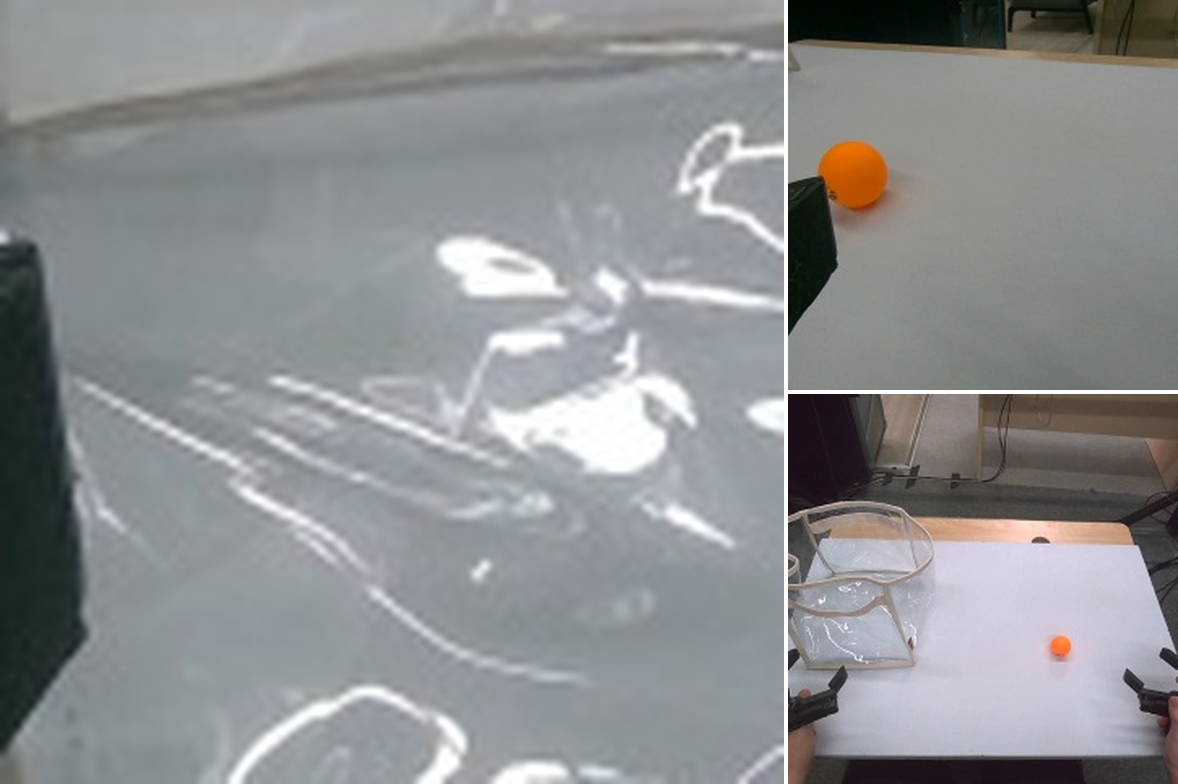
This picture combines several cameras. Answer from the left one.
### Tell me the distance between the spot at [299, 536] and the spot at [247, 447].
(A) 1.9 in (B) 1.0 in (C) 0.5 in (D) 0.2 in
(B) 1.0 in

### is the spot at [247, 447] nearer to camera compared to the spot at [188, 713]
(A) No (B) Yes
(A) No

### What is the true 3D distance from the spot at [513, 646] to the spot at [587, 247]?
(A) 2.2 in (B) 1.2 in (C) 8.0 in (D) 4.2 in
(D) 4.2 in

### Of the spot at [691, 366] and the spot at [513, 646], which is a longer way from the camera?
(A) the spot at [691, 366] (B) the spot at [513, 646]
(A) the spot at [691, 366]

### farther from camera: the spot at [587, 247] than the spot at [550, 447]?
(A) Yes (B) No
(A) Yes

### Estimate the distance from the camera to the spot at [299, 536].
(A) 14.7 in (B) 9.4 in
(B) 9.4 in

